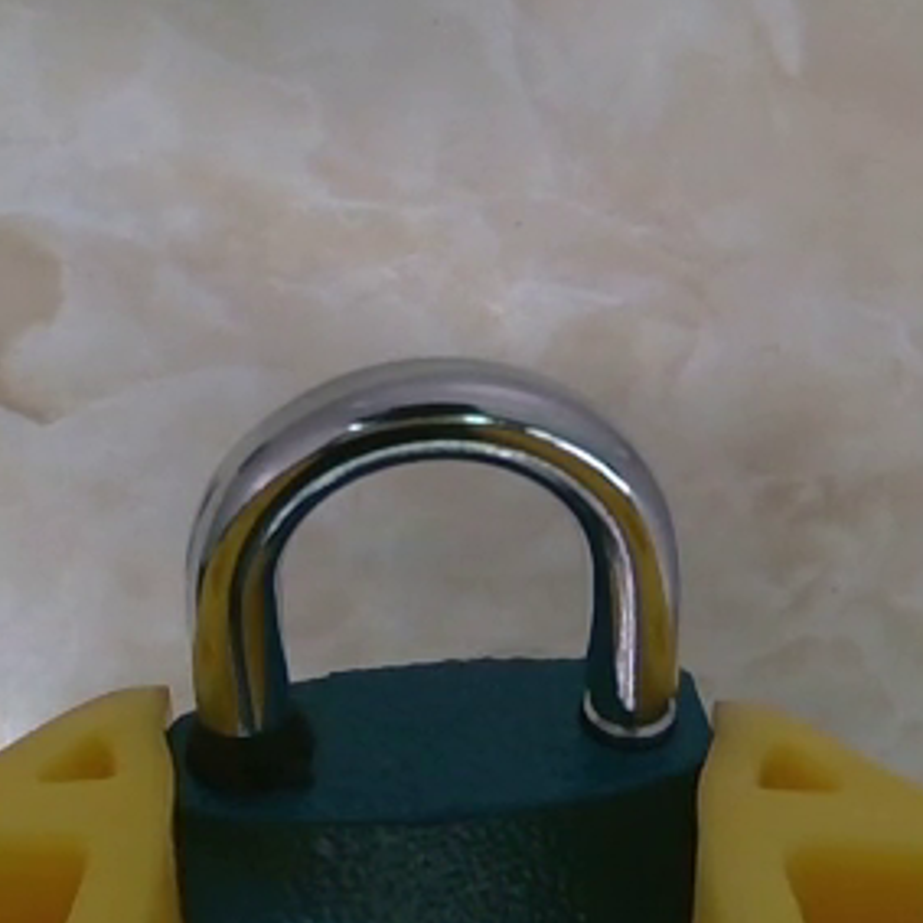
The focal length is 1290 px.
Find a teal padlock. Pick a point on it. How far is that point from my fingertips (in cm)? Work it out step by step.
Where the fingertips would meet: at (436, 785), depth ≈ 9.4 cm
Teal padlock: at (435, 859), depth ≈ 8.0 cm
Ahead = object depth - fingertip depth = 8.0 - 9.4 = -1.4 cm
Right of the fingertips ≈ 0.0 cm
Down from the fingertips ≈ -0.1 cm
Straight-line distance = √(ahead² + right² + down²) = √((-1.4)² + 0.0² + (-0.1)²) = 1.4 cm
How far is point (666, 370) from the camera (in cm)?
22.4
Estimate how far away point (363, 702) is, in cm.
9.2
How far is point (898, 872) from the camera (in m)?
0.071
